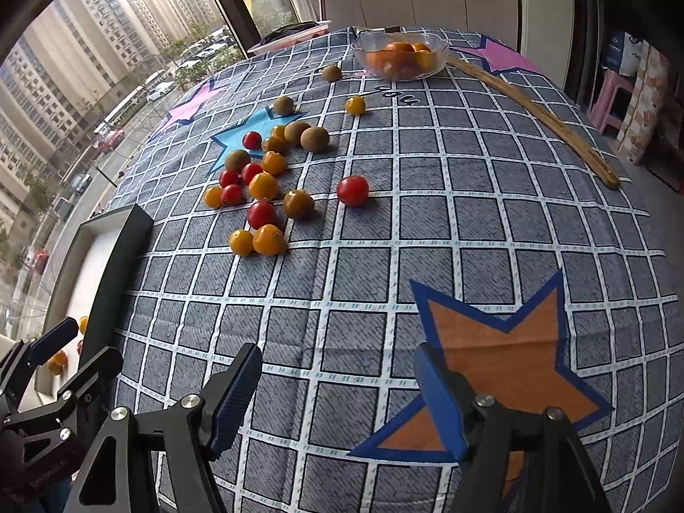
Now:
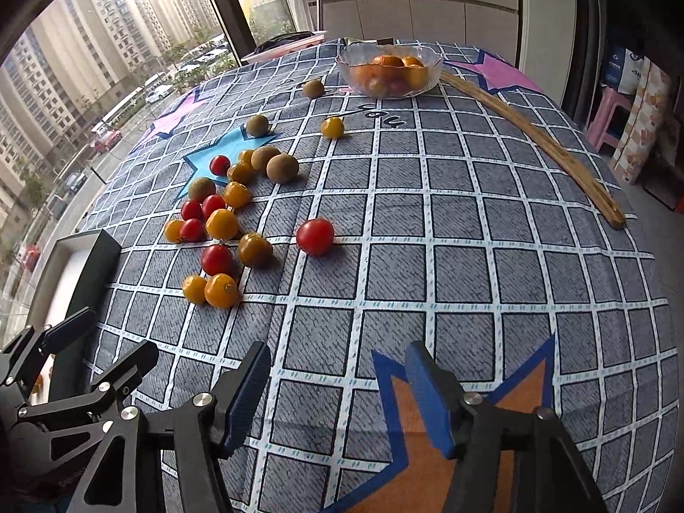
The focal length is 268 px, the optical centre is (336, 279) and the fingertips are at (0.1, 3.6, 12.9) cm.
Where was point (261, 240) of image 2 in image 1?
[304, 194]
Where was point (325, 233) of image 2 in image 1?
[361, 187]
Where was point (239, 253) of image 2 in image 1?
[284, 207]
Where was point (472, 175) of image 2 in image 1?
[481, 143]
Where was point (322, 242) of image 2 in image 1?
[360, 194]
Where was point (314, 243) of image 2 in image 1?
[354, 194]
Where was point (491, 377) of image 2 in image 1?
[512, 301]
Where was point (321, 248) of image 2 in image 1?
[359, 199]
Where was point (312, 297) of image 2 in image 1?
[353, 240]
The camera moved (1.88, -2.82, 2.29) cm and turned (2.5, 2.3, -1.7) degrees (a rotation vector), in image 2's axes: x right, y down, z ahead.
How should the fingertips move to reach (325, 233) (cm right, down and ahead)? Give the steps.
Match in image 1: (361, 187)
Lens distortion: too large to triangulate
Depth by eye ≈ 15.5 cm
Right of the camera = (x − centre x) × depth ÷ focal length = (325 − 336) × 15.5 ÷ 268 = -0.6 cm
Down from the camera = (y − centre y) × depth ÷ focal length = (233 − 279) × 15.5 ÷ 268 = -2.7 cm
From the fingertips = (right, down, depth) − fingertips = (-0.6, -2.7, 15.5) − (0.1, 3.6, 12.9) = (-0.7, -6.3, 2.6) cm
Is that point where the fingertips would close? no
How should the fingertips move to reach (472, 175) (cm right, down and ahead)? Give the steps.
Match in image 1: (481, 143)
Lens distortion: too large to triangulate
Depth by eye ≈ 17.4 cm
Right of the camera ≈ 10.4 cm
Down from the camera ≈ -7.9 cm
From the fingertips = (right, down, depth) − fingertips = (10.4, -7.9, 17.4) − (0.1, 3.6, 12.9) = (10.3, -11.5, 4.5) cm
Is that point where the fingertips would close? no
